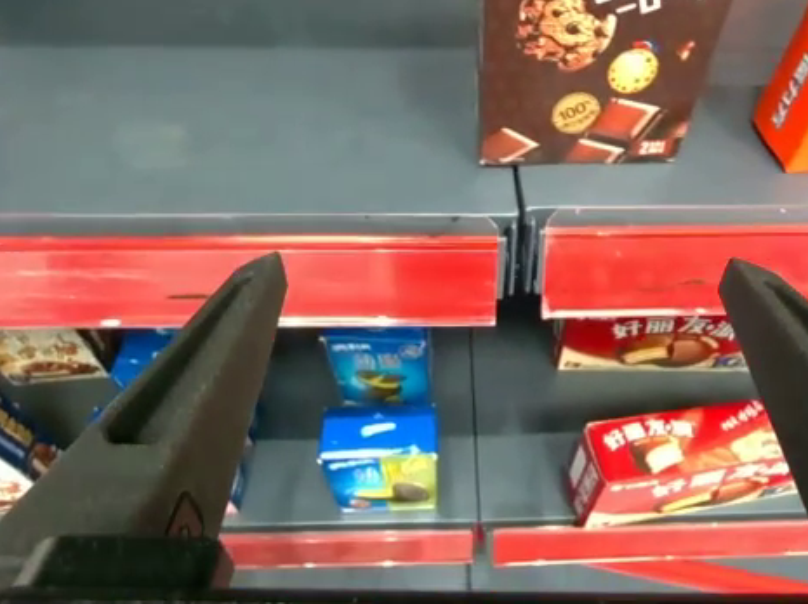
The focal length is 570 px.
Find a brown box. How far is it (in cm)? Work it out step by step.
Location: (598, 66)
Opposite edges: (478, 72), (706, 72)
Span in the image = 706 − 478 = 228 px
Real span ≈ 9.0 cm
Distance = focal length × real span ÷ span in the image = 570 × 9.0 ÷ 228 = 22.5 cm
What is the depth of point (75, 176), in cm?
24.8
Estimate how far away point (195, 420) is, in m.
0.080
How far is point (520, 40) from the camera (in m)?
0.210
